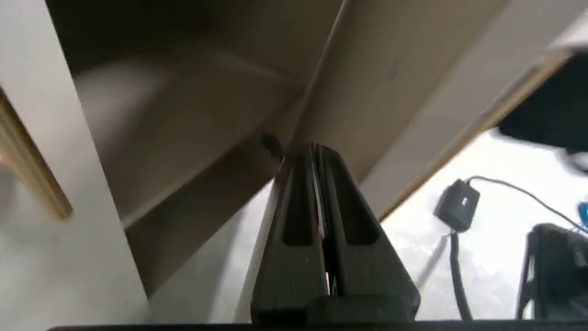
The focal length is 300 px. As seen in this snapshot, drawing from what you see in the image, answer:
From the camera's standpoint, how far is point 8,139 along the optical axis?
12.4 cm

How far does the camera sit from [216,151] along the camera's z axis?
1.349 ft

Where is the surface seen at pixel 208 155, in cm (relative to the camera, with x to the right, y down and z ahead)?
(-11.6, -1.8, 40.2)

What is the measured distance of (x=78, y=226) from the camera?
234 mm

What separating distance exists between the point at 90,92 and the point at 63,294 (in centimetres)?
26.6

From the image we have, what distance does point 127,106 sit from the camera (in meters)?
0.410

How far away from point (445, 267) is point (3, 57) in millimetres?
1014

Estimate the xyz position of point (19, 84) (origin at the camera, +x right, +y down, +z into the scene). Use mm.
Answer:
(-121, -37, 131)

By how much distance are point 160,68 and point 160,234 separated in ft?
1.042

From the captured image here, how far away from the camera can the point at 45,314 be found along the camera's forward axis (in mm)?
270

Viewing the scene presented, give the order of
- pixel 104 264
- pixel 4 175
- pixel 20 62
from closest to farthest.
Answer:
pixel 20 62 < pixel 4 175 < pixel 104 264

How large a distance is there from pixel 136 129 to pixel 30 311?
0.734ft

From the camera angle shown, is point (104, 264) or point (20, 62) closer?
point (20, 62)

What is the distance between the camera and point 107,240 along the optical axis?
28.3 cm

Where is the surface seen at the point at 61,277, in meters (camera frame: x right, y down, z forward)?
(-0.202, 0.094, 0.255)

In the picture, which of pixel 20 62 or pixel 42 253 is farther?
pixel 42 253

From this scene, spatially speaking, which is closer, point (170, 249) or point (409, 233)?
point (170, 249)

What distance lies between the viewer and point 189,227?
2.032ft

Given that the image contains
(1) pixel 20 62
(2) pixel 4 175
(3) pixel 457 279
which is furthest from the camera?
(3) pixel 457 279

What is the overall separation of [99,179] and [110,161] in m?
0.153

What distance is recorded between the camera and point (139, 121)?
400 millimetres

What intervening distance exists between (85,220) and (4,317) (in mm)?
89

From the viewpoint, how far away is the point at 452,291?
855mm
